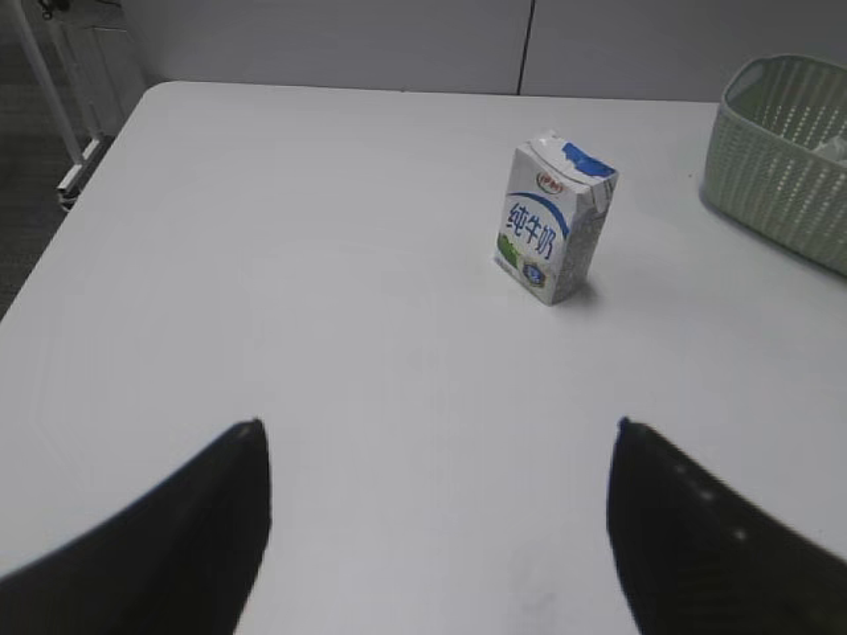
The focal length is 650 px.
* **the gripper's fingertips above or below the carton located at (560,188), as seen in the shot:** below
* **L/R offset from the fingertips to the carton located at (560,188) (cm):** right: 8
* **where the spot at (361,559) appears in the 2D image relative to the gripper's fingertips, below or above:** below
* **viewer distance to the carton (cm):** 43
